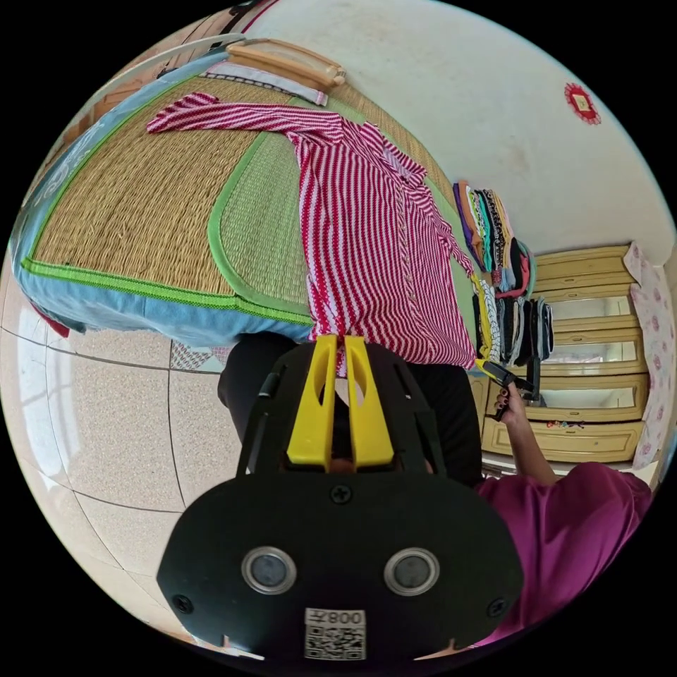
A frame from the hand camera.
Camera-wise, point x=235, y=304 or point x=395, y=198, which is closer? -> Point x=235, y=304
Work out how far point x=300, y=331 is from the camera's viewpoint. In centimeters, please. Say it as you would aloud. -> Thirty-six centimetres
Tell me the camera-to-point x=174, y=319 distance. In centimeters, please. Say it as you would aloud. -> Twenty-four centimetres
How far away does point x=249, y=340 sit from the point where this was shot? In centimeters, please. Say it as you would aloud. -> Thirty-four centimetres
